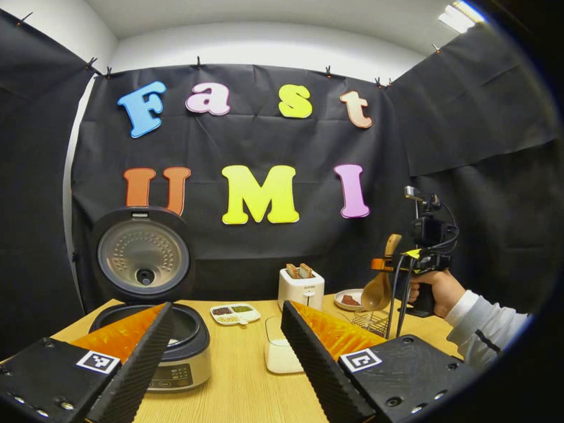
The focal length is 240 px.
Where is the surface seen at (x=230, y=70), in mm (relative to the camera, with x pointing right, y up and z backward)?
(-220, 825, -955)

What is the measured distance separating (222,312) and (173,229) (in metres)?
0.443

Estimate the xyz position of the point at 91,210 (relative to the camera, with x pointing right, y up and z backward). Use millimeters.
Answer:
(-806, 1, -735)

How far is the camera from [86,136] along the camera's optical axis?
733mm

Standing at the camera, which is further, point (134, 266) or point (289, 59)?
point (289, 59)

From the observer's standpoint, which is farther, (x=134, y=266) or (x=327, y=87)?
(x=327, y=87)

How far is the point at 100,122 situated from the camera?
766 mm

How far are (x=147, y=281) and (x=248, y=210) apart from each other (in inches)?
23.40

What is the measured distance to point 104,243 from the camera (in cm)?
33.2

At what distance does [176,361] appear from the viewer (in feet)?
0.763

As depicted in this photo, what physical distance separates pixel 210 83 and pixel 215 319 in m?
1.144

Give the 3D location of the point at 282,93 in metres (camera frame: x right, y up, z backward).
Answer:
(0.029, 0.657, -1.003)

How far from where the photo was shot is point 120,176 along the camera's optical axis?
2.627 ft

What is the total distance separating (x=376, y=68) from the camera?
1172mm

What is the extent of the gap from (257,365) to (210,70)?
1347 mm

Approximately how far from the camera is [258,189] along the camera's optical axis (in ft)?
3.147

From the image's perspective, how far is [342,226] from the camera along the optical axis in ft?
3.234

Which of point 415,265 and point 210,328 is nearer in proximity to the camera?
point 415,265

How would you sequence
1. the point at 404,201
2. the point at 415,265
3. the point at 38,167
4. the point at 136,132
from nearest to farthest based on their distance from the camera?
the point at 415,265, the point at 38,167, the point at 136,132, the point at 404,201

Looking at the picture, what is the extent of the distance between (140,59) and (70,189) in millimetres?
1035

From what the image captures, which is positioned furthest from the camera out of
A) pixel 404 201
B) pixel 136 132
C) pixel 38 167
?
pixel 404 201

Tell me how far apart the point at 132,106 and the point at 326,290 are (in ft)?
4.439

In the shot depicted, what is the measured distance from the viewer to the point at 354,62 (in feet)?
3.762
